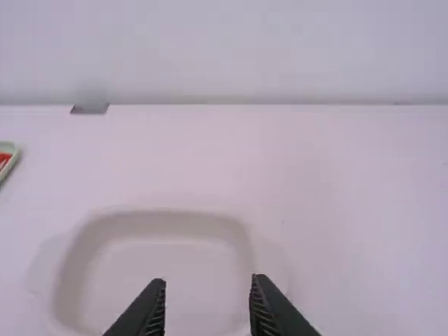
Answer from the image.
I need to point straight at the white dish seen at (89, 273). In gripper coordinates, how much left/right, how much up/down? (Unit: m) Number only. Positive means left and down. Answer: [0.125, 0.144]
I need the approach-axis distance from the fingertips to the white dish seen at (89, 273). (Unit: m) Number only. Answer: 0.164
